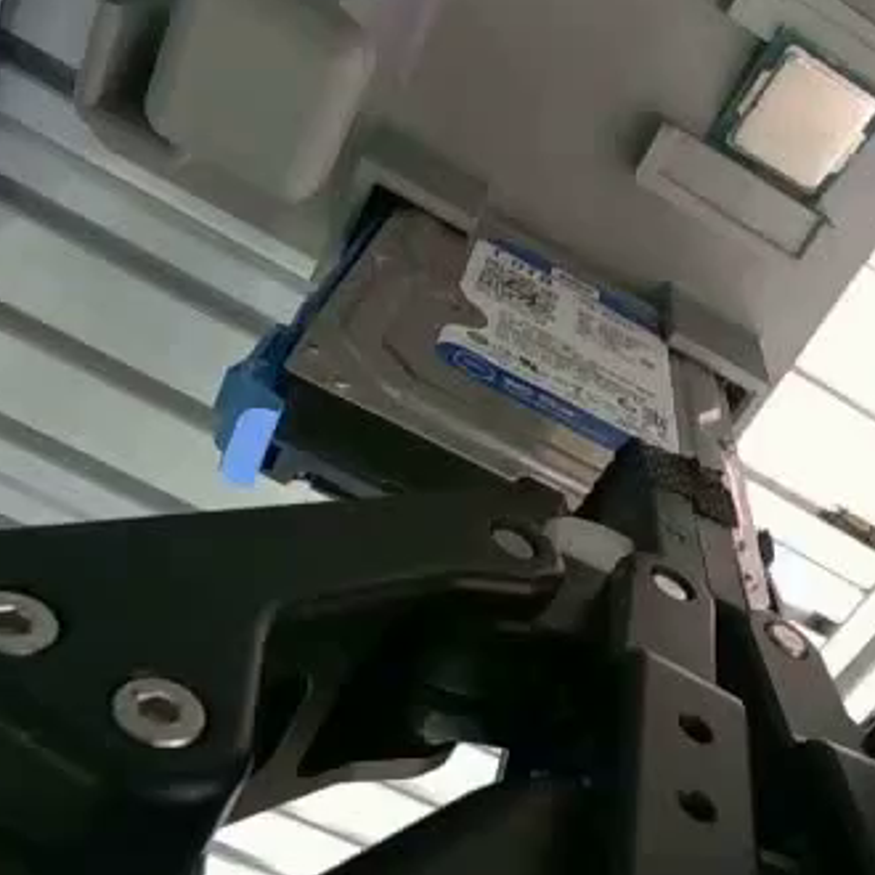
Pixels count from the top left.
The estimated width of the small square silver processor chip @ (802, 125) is 3.3 cm.
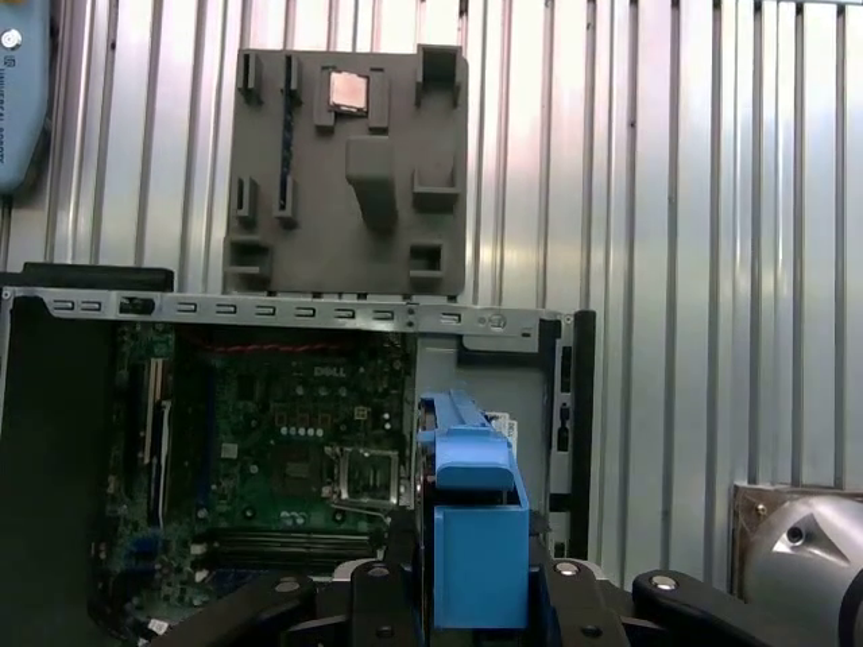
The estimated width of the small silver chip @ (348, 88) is 3.3 cm.
